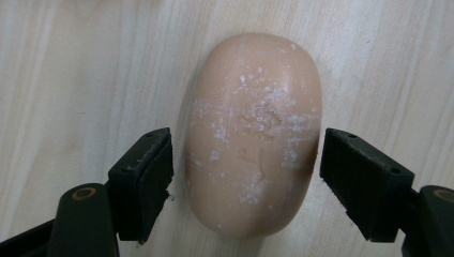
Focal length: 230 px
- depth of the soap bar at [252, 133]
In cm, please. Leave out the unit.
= 7.8
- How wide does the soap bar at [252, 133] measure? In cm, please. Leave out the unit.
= 4.7
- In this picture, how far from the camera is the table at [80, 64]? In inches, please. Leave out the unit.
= 4.5
